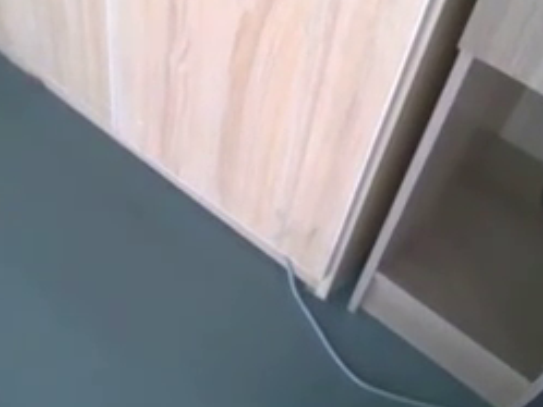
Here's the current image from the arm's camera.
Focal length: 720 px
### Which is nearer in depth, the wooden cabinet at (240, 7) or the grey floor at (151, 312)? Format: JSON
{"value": "wooden cabinet"}

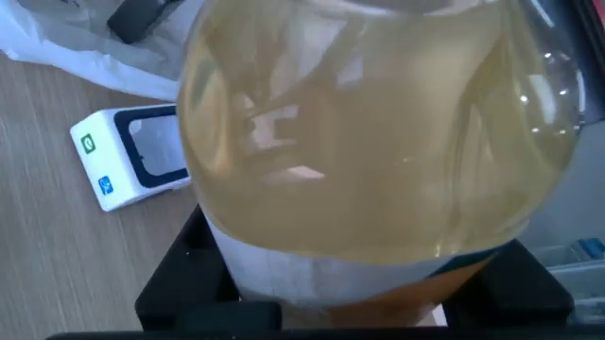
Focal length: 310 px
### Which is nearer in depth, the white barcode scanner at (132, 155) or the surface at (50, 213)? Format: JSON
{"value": "surface at (50, 213)"}

